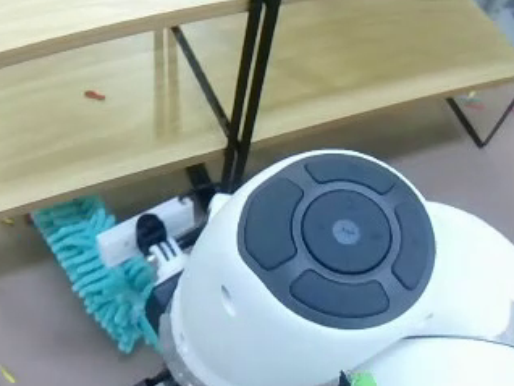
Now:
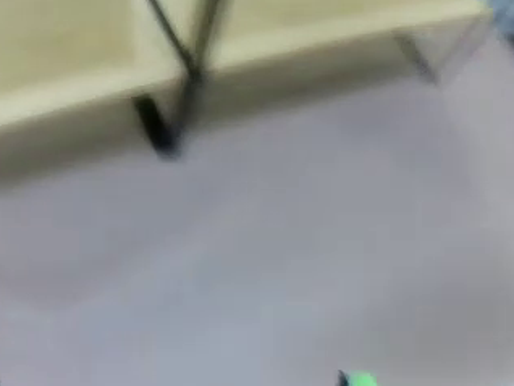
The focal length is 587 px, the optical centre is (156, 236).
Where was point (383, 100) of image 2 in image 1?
[431, 165]
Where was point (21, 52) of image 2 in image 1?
[73, 125]
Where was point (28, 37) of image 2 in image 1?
[79, 111]
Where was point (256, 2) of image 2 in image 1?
[299, 73]
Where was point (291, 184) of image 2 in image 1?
hidden
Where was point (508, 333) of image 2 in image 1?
out of view
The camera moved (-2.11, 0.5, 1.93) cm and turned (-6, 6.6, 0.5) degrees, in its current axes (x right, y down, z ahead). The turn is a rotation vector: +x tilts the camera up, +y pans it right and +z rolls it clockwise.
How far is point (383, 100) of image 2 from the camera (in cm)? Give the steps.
Match in image 1: (431, 165)
Lens distortion: too large to triangulate
Estimated depth ≈ 72.7 cm
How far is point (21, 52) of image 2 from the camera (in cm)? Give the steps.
Match in image 1: (73, 125)
Lens distortion: too large to triangulate
Estimated depth ≈ 50.7 cm
